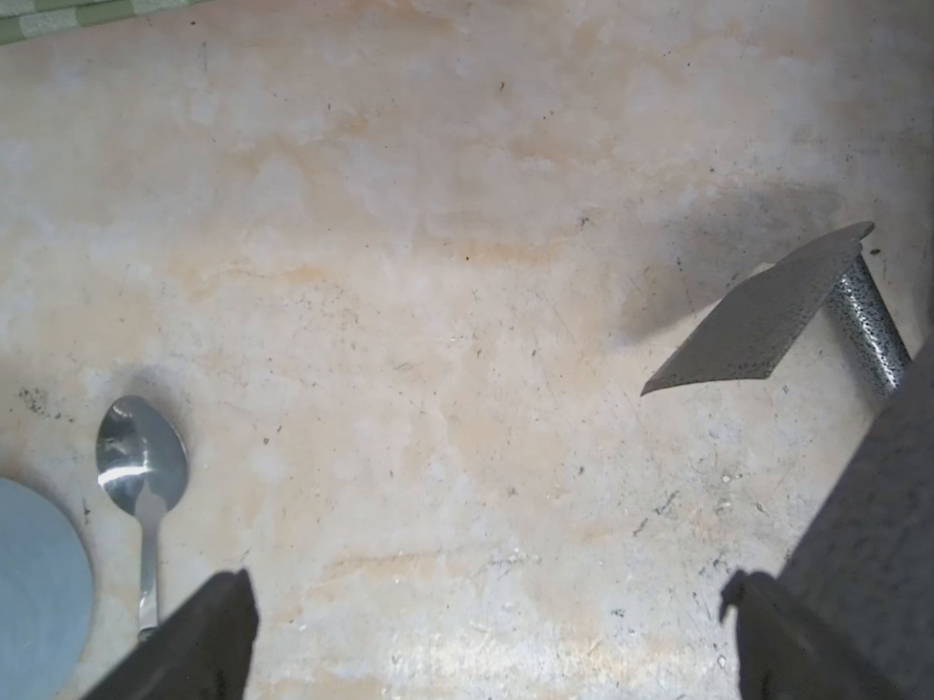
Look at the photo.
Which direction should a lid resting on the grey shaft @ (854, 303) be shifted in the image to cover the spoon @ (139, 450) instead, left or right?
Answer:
left
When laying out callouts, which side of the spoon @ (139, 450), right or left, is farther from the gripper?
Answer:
left
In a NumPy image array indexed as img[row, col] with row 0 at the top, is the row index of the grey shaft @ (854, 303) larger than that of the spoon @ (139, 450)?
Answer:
no
